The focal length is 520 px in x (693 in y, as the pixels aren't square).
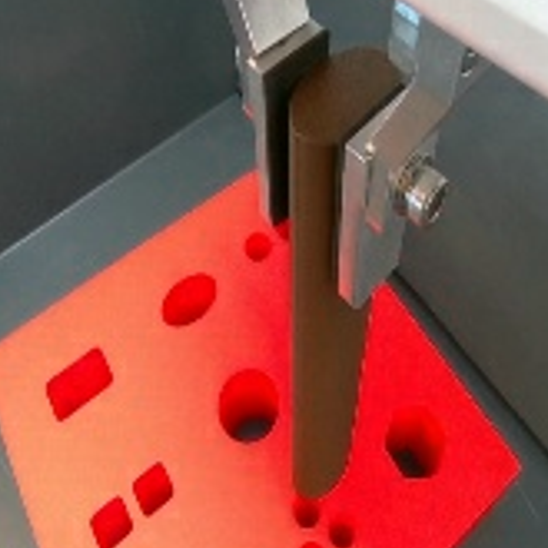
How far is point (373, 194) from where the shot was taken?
11.4 cm

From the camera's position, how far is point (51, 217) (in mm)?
433

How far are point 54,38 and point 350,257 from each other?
1.120 feet

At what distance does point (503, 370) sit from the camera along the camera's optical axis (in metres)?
0.33

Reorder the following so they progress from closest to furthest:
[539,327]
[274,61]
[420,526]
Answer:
[274,61] → [420,526] → [539,327]

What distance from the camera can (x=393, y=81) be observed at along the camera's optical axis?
0.13 meters

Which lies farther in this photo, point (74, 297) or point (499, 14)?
point (74, 297)

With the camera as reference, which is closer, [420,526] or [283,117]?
[283,117]

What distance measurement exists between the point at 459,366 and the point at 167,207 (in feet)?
0.81

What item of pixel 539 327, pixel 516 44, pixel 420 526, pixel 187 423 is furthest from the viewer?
pixel 539 327

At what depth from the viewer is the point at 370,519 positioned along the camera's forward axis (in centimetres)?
25.8

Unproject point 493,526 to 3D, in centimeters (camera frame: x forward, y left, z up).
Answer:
(30.3, -13.5, -11.6)

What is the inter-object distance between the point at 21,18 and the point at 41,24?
0.042ft

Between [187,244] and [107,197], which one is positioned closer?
[187,244]

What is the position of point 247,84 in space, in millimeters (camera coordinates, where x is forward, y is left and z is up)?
(130, 6, 34)

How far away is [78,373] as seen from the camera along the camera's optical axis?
0.31 m

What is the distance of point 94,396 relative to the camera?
32.7cm

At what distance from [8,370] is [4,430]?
3.0 centimetres

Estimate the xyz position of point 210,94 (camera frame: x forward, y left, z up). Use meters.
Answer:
(0.482, 0.056, 0.120)

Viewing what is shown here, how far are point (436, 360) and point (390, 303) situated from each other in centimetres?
3.9

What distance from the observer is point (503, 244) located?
1.106ft

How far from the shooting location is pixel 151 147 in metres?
0.47

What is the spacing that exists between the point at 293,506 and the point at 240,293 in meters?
0.11
